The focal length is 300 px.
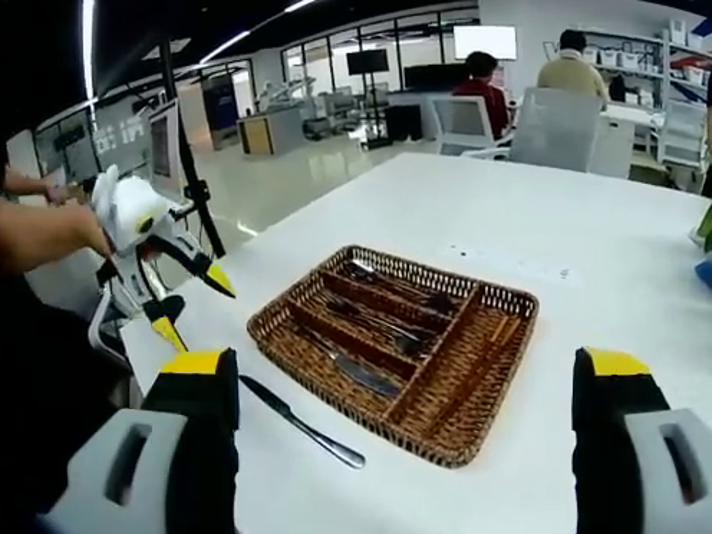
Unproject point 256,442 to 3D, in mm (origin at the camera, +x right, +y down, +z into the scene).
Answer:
(-133, 227, 327)

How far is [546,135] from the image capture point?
1.095m

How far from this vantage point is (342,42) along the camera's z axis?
189.79 inches

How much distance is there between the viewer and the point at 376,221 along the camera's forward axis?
0.764m

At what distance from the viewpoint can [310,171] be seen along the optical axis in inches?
143.07

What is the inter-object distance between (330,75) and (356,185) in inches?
214.53

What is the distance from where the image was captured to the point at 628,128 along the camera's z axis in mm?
1620

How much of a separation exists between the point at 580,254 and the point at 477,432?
0.438 metres

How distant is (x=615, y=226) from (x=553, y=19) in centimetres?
472.1

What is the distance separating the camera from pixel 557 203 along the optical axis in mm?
691

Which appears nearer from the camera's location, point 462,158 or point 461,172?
point 461,172

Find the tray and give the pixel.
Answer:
(497, 379)

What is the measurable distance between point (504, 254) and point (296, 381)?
17.71 inches

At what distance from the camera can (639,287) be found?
1.231ft

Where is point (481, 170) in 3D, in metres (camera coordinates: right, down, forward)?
(0.448, -0.344, 0.983)

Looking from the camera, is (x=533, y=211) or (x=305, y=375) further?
(x=533, y=211)

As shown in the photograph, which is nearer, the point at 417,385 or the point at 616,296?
the point at 417,385

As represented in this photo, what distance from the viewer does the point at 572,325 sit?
1.222ft
